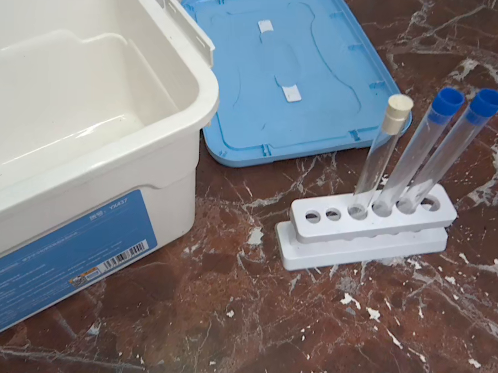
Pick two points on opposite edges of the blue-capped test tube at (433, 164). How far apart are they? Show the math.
Physical span ~ 11.7 cm
Opposite edges: (398, 207), (497, 91)
Span in pixels = sqrt((497 - 398)**2 + (207 - 91)**2) = 153 px
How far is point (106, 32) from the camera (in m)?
0.395
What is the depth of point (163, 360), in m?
0.318
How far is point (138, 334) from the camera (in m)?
0.332
